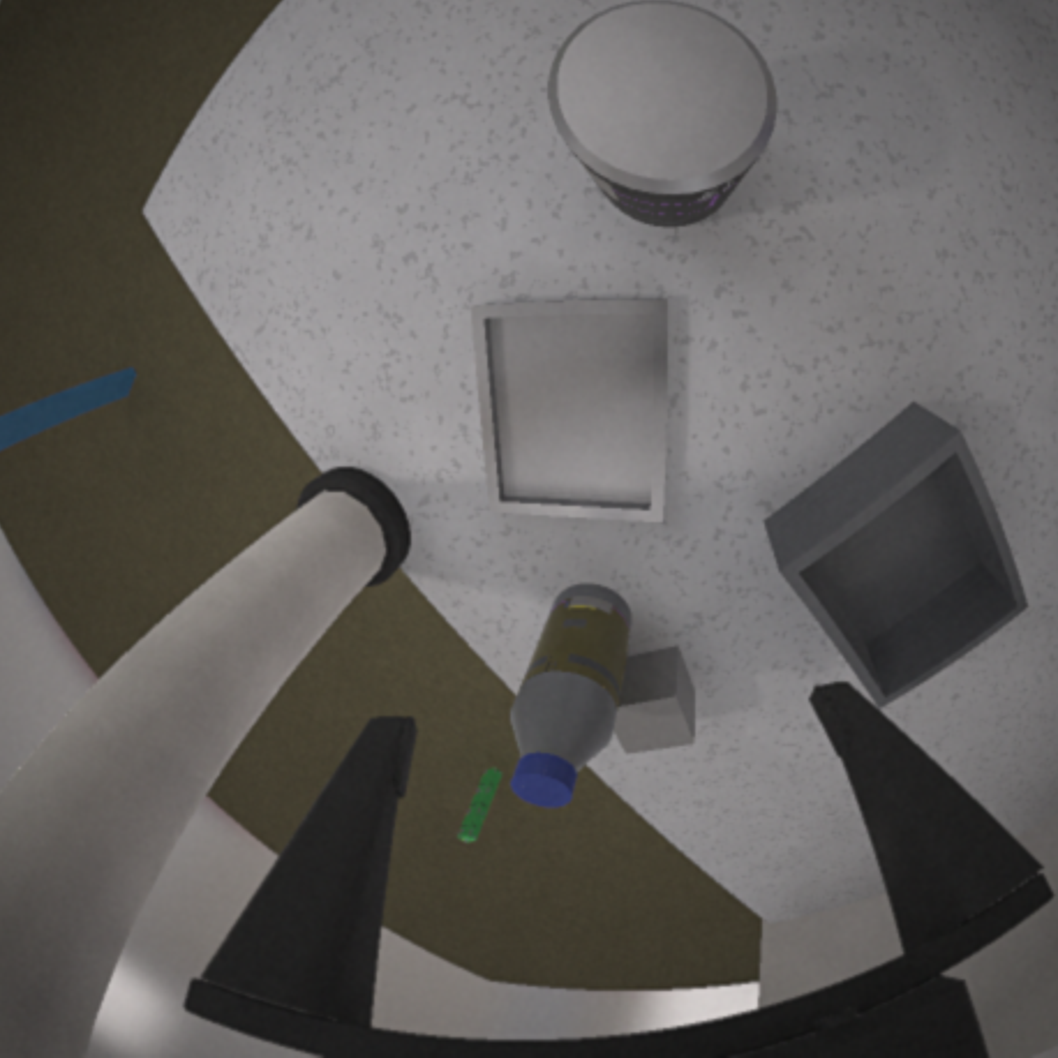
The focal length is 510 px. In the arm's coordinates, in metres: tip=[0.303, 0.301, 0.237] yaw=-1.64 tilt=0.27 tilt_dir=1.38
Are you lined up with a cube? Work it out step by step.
Cube: pixel (657, 703)
Going straight down, the gripper lands at: (659, 426)
Gap right in the picture ≈ 0.014 m
Gap up in the picture ≈ -0.164 m
Picture right, in the arm's axes = (cos(yaw), sin(yaw)) = (cos(-1.64), sin(-1.64)) = (-0.069, -0.998)
Picture up, in the arm's axes = (-sin(yaw), cos(yaw)) = (0.998, -0.069)
Move = gap right * picture right + gap up * picture up = 0.014 * (-0.069, -0.998) + (-0.164) * (0.998, -0.069) = (-0.165, -0.003) m
New position = tip + move = (0.303, 0.301) + (-0.165, -0.003) = (0.138, 0.298) m
Distance to move = sqrt((-0.165)^2 + (-0.003)^2) = 0.165 m
Lined up (within 0.02 m)? 0.165 >= 0.02, so no
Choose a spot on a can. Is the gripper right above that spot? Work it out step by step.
Can: pixel (661, 107)
Going straight down, the gripper lands at: (659, 426)
Gap right in the picture ≈ 0.003 m
Gap up in the picture ≈ 0.134 m
Picture right, in the arm's axes = (cos(yaw), sin(yaw)) = (cos(-1.64), sin(-1.64)) = (-0.069, -0.998)
Picture up, in the arm's axes = (-sin(yaw), cos(yaw)) = (0.998, -0.069)
Move = gap right * picture right + gap up * picture up = 0.003 * (-0.069, -0.998) + 0.134 * (0.998, -0.069) = (0.134, -0.012) m
New position = tip + move = (0.303, 0.301) + (0.134, -0.012) = (0.437, 0.289) m
Distance to move = sqrt(0.134^2 + (-0.012)^2) = 0.135 m
Lined up (within 0.02 m)? 0.135 >= 0.02, so no
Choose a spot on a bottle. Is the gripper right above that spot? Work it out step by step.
Bottle: pixel (569, 691)
Going straight down, the gripper lands at: (659, 426)
Gap right in the picture ≈ -0.032 m
Gap up in the picture ≈ -0.112 m
Picture right, in the arm's axes = (cos(yaw), sin(yaw)) = (cos(-1.64), sin(-1.64)) = (-0.069, -0.998)
Picture up, in the arm's axes = (-sin(yaw), cos(yaw)) = (0.998, -0.069)
Move = gap right * picture right + gap up * picture up = -0.032 * (-0.069, -0.998) + (-0.112) * (0.998, -0.069) = (-0.110, 0.040) m
New position = tip + move = (0.303, 0.301) + (-0.110, 0.040) = (0.193, 0.341) m
Distance to move = sqrt((-0.110)^2 + 0.040^2) = 0.117 m
Lined up (within 0.02 m)? 0.117 >= 0.02, so no
